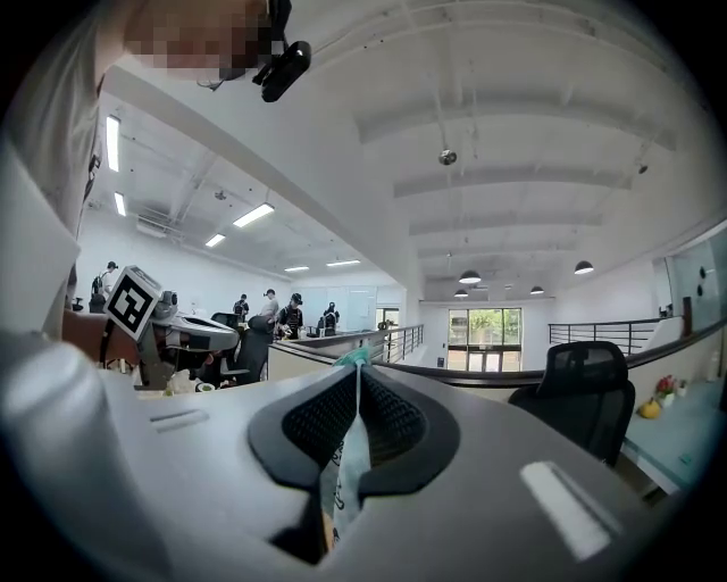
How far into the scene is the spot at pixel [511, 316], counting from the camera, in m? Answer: The z-distance from the camera to the spot at pixel [511, 316] is 5.454m.
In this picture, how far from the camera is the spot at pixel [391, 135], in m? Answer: The depth of the spot at pixel [391, 135] is 1.843m.
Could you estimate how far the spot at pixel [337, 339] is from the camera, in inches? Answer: The distance from the camera to the spot at pixel [337, 339] is 72.6in.
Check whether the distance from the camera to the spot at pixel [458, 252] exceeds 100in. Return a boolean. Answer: True
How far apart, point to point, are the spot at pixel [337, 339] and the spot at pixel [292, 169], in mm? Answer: The vector from the spot at pixel [337, 339] to the spot at pixel [292, 169] has a length of 1668mm.
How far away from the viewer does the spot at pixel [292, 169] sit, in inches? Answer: Along the camera's viewing axis, the spot at pixel [292, 169] is 43.6in out.
